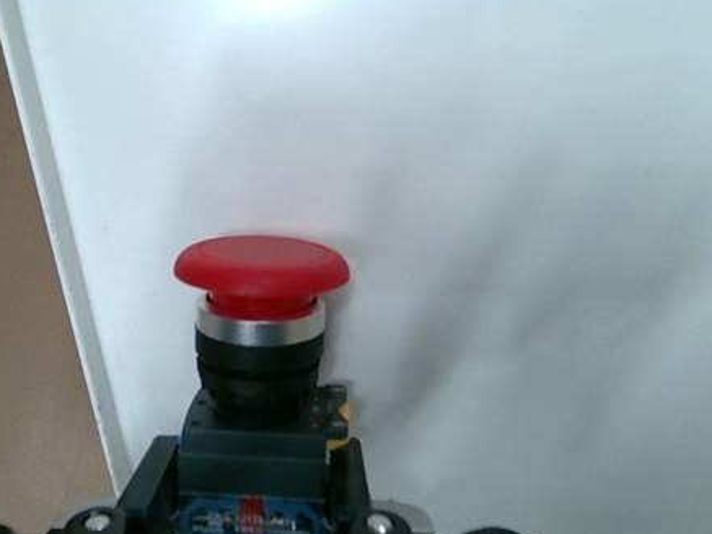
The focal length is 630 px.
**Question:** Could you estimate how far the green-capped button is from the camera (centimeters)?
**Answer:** I don't see a green-capped button.

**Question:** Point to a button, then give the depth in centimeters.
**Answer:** (263, 269), 13.5 cm

